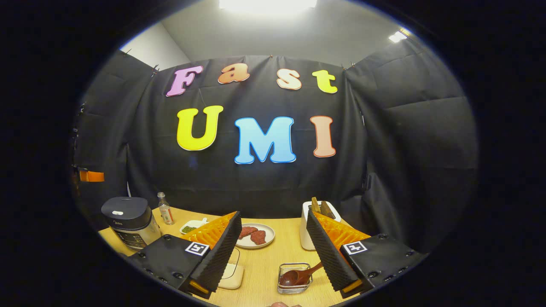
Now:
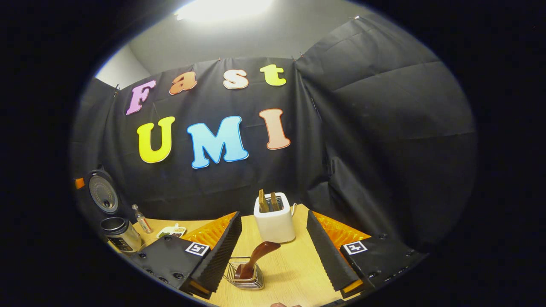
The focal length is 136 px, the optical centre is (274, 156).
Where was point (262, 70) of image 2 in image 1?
[314, 74]
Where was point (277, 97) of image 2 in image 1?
[328, 104]
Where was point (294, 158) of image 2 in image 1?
[336, 168]
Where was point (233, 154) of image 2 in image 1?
[280, 155]
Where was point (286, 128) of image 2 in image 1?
[333, 137]
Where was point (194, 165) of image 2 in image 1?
[237, 160]
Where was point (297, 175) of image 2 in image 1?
[335, 185]
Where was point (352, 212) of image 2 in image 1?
[376, 226]
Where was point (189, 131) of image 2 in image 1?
[237, 124]
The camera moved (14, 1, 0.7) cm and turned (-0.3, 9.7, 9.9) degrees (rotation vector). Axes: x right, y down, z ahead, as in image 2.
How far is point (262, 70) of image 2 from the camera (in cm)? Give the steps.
Match in image 1: (314, 74)
Lens distortion: too large to triangulate
Estimated depth ≈ 90.0 cm
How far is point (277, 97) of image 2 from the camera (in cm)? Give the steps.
Match in image 1: (328, 104)
Lens distortion: too large to triangulate
Estimated depth ≈ 89.8 cm
